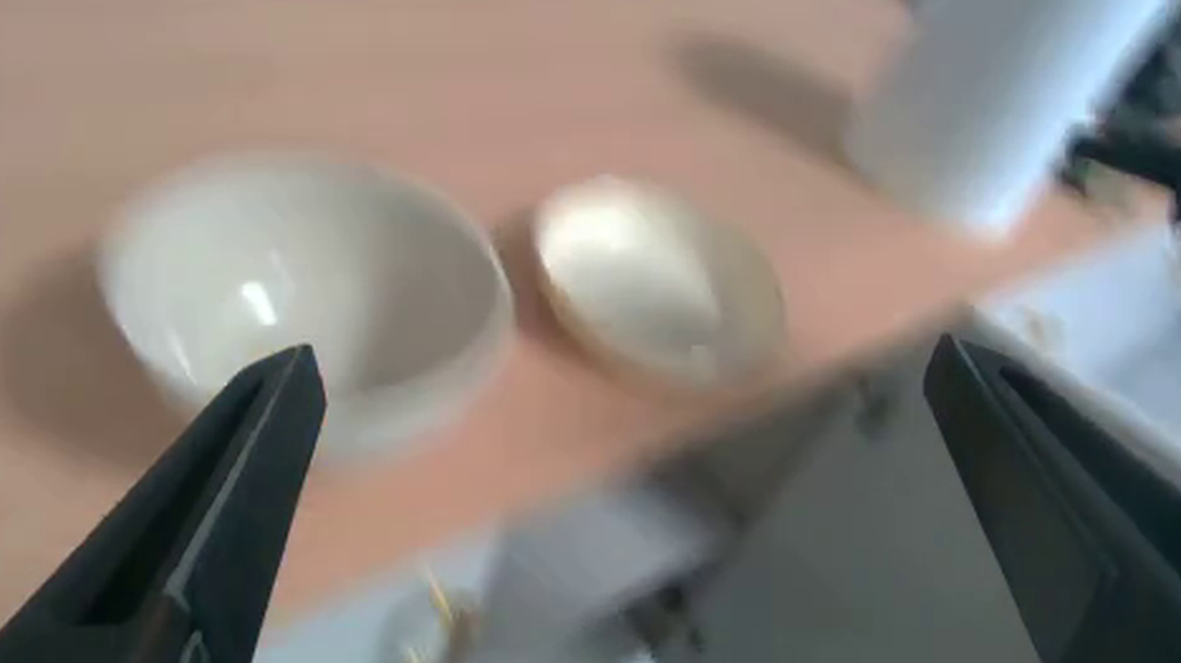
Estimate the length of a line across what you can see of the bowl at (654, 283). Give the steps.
Real size ≈ 15.0 cm
Endpoints: (535, 224), (782, 347)
Size in the image = √((782 − 535)² + (347 − 224)²) = 276 px
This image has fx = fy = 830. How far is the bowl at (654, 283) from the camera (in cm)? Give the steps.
Distance = focal length × real size ÷ size in the image = 830 × 15.0 ÷ 276 = 45.1 cm
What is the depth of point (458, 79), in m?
0.544
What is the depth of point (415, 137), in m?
0.495
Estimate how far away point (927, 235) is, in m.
0.597
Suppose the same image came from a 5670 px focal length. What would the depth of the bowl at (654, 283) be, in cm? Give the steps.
Distance = focal length × real size ÷ size in the image = 5670 × 15.0 ÷ 276 = 308.2 cm
